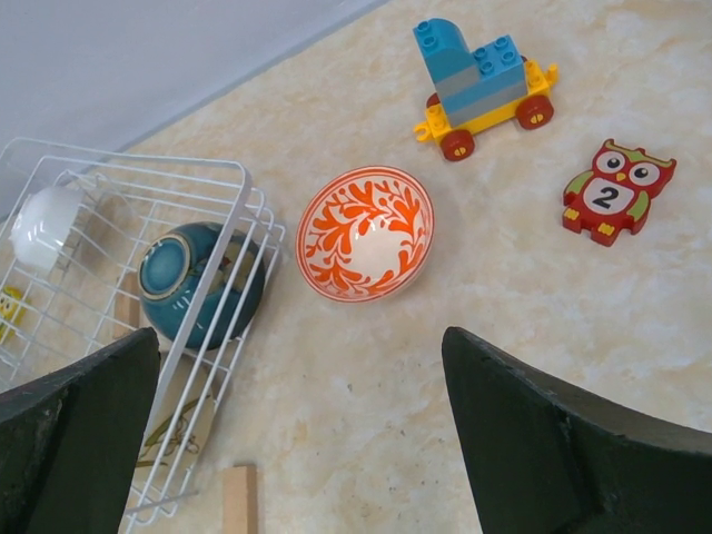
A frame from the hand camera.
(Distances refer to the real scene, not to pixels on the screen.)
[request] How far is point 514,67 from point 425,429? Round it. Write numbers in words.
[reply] twenty-eight centimetres
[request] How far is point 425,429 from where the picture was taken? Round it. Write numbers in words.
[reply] thirty-six centimetres
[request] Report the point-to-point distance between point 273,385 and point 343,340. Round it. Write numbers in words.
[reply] eight centimetres
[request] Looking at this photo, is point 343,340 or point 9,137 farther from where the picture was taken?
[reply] point 9,137
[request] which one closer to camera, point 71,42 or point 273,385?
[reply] point 273,385
